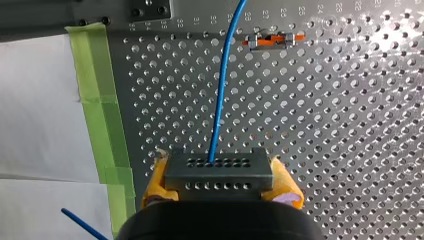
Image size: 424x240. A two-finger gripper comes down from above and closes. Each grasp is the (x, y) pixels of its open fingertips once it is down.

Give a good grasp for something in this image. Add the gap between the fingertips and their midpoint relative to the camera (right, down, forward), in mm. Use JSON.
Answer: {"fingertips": [[272, 63], [273, 19]], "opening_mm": 32, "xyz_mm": [45, -65, 228]}

